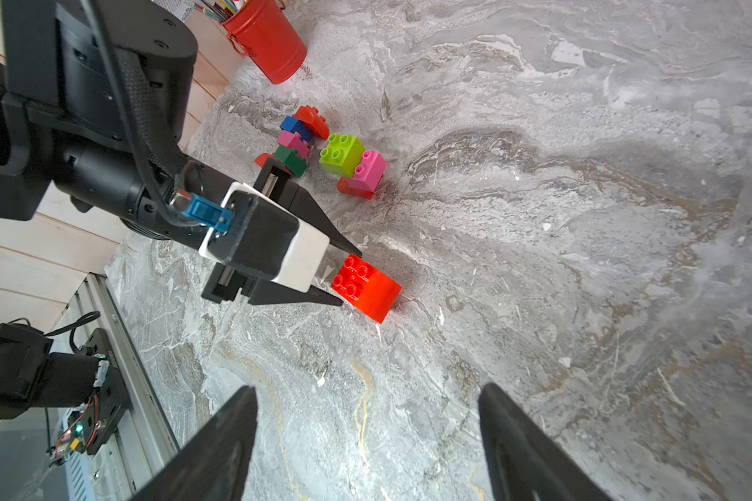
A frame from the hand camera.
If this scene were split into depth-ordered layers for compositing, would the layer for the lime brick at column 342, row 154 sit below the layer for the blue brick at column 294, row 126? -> no
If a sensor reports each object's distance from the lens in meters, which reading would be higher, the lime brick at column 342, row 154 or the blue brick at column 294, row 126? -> the blue brick
